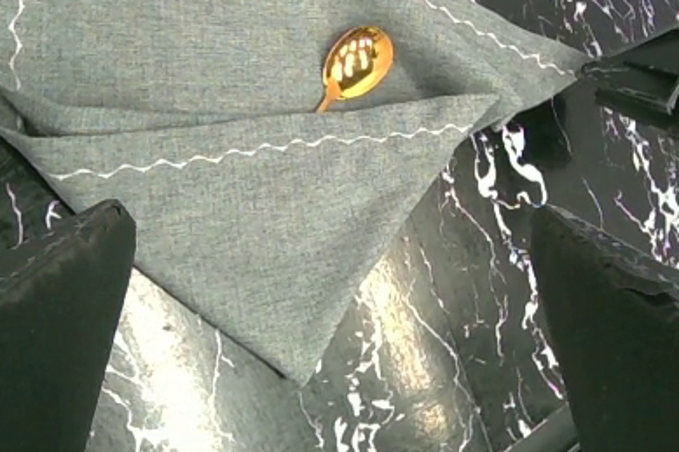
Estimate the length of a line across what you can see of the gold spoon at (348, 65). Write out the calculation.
Real span ≈ 3.7 cm
Opposite edges: (337, 43), (362, 93)
Apparent span = √((362 − 337)² + (93 − 43)²) = 56 px
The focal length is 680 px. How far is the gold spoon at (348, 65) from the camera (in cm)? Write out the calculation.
Depth = focal length × real span ÷ apparent span = 680 × 3.7 ÷ 56 = 44.9 cm
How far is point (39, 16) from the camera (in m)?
0.379
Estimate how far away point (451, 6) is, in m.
0.506
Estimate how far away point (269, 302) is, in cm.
40.9
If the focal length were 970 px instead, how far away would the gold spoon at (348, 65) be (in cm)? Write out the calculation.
Depth = focal length × real span ÷ apparent span = 970 × 3.7 ÷ 56 = 64.1 cm
